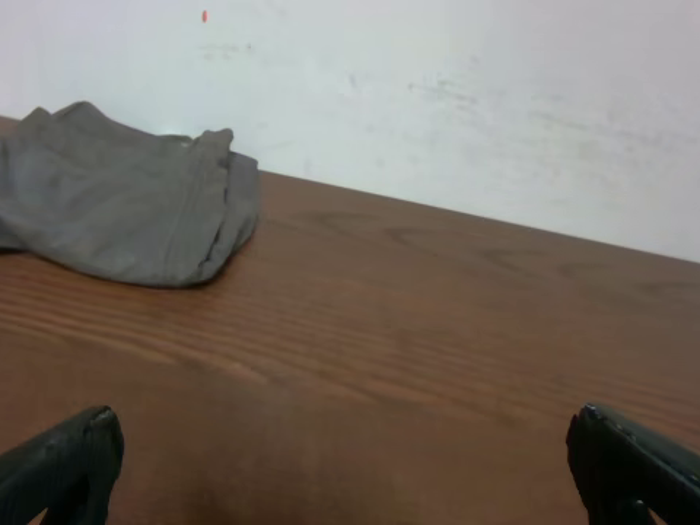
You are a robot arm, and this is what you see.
Q: Quick one: depth of the spot at (500, 95) (inches)? Roughly is fine.
A: 21 in
Q: Please report the distance between the lens and the spot at (172, 134). Report lengths in inches. Roughly is fine.
A: 23 in
Q: Tell me which of the spot at (148, 175) and the spot at (425, 150) is more distant from the lens.
A: The spot at (425, 150)
Q: How far are the spot at (148, 175) and the spot at (500, 95) from each other (inches)? Roughly is fine.
A: 15 in
Q: Based on this photo, what's the distance between the spot at (465, 40) and the spot at (425, 150) (inches)? Roughly is fine.
A: 5 in
Q: Let me know the depth of the spot at (219, 194). Report lengths in inches. Roughly is fine.
A: 18 in
Q: distance from camera to the spot at (617, 269) (inches)? Roughly is fine.
A: 23 in
